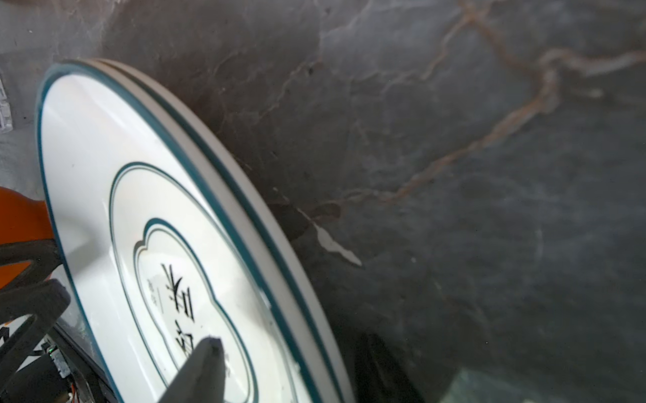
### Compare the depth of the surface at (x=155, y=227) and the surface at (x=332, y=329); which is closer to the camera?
the surface at (x=332, y=329)

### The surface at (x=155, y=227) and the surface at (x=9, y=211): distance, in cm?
~19.3 cm

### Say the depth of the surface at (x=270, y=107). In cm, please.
~9.5 cm

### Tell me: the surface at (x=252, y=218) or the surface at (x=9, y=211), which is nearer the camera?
the surface at (x=252, y=218)

